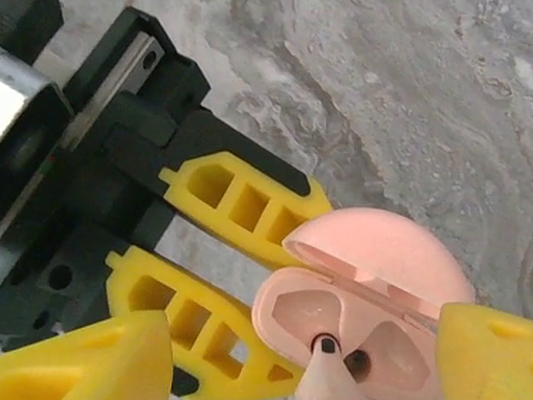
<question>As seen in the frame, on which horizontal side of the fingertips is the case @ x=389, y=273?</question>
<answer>Right.</answer>
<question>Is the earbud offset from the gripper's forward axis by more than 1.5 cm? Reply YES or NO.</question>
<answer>YES.</answer>
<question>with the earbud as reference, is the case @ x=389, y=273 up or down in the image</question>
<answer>Up.</answer>
